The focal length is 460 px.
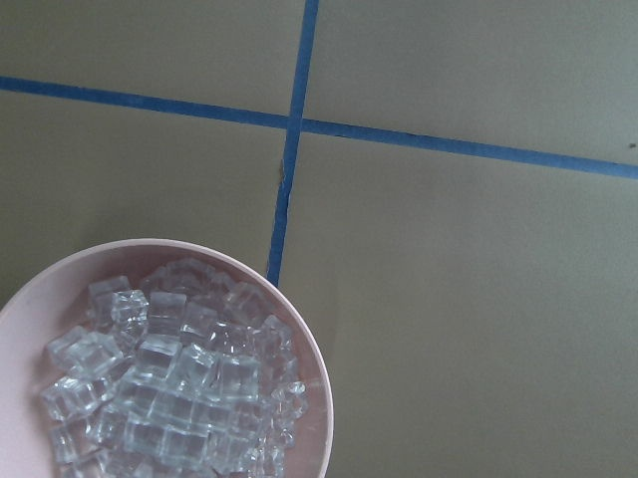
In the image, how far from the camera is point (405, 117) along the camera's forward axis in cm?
35.3

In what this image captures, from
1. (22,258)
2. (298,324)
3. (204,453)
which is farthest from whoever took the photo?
(22,258)

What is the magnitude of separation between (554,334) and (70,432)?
0.351 m

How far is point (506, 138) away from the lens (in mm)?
355

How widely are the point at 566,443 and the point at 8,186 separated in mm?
471

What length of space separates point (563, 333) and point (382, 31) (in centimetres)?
27.2

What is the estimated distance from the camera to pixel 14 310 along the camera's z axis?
0.829ft

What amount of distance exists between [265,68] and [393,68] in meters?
0.097

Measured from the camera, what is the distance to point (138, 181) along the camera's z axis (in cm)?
34.9

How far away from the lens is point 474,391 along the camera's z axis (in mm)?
355

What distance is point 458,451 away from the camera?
354 mm

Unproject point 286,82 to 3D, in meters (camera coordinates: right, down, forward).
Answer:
(-0.026, -0.118, 0.351)

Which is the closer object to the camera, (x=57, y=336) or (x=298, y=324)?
(x=298, y=324)

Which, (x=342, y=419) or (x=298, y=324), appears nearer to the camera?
(x=298, y=324)

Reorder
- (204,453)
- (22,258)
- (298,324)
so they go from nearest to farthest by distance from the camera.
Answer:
(298,324)
(204,453)
(22,258)

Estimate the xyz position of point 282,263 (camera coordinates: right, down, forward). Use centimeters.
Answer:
(-2.9, 2.0, 35.1)

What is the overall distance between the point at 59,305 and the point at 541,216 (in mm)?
346

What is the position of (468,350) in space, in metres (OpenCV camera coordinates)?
(0.114, 0.087, 0.355)

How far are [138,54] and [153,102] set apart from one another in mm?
38

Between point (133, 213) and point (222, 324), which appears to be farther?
point (133, 213)

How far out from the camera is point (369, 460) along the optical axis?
352 millimetres

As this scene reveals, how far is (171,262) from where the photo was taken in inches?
11.84

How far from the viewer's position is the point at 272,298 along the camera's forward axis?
0.283 metres
